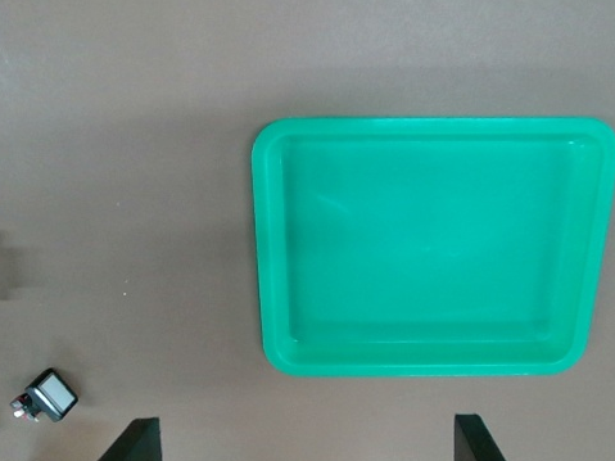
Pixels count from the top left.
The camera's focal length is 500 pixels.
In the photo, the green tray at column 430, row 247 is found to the right of the gripper.
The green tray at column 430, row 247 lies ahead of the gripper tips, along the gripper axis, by 0.338 meters.
